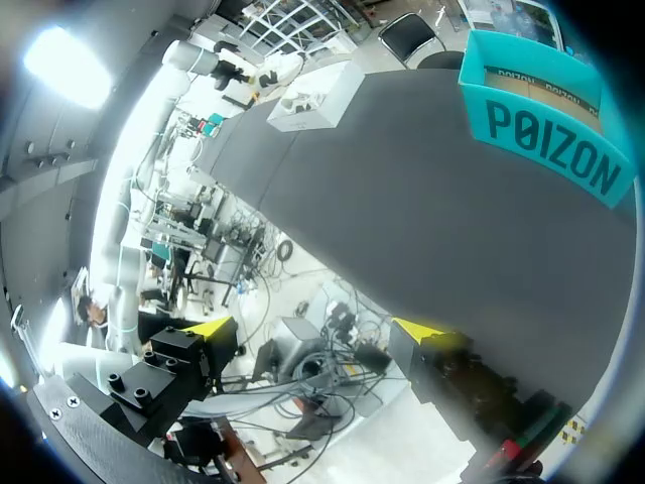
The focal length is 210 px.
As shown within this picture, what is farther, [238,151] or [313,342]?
[238,151]

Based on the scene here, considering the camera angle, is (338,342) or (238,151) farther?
(238,151)

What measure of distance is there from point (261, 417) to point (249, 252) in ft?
5.732

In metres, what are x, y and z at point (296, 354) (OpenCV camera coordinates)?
(-0.107, 0.631, 1.107)

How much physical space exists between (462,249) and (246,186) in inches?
37.99

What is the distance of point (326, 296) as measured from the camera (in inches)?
53.52

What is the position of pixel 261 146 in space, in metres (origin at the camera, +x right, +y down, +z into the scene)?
(-0.286, -0.518, 1.022)

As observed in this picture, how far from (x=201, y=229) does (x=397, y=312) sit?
2.616 meters

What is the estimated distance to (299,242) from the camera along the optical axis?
2.038 feet

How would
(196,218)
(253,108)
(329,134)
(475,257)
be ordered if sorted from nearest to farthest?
(475,257) < (329,134) < (253,108) < (196,218)

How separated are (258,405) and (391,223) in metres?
0.936

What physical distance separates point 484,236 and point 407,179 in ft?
0.697

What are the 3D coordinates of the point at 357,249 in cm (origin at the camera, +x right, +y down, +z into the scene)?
(9.6, 1.2, 48.2)

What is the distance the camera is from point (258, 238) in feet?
7.175

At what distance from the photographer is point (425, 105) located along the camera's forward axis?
0.429 m

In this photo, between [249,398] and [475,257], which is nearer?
[475,257]

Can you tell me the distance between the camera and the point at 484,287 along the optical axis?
0.910 ft

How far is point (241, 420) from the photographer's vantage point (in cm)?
163.6

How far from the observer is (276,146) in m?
0.897

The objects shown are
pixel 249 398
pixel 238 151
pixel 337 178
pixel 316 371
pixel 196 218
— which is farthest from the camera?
pixel 196 218

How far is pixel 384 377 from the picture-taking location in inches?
35.95

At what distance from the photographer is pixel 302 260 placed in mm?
1713

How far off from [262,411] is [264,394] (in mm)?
1194
